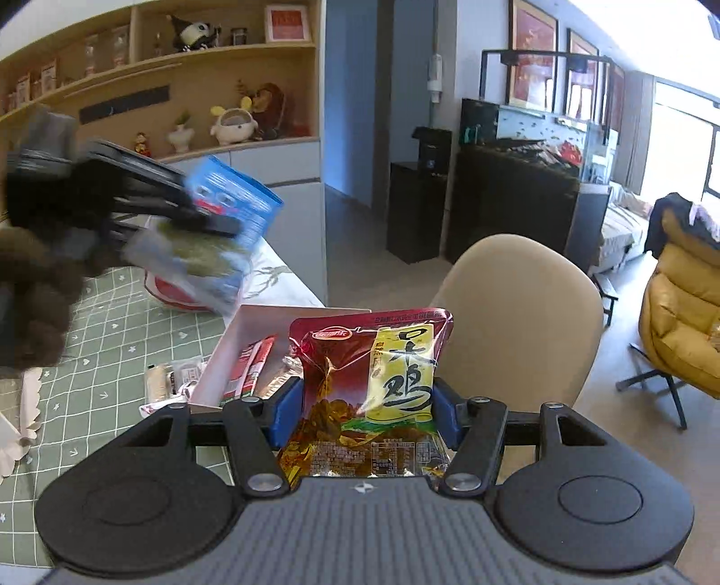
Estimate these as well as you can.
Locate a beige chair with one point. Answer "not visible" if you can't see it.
[517, 315]
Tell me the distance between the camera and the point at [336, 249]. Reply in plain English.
The point at [336, 249] sits 2.69 m from the camera.
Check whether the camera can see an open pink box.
yes
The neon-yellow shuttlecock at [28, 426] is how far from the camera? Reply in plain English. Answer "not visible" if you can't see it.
not visible
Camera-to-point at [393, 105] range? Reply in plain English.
The distance from the camera to the point at [393, 105] comes out to 2.84 m.
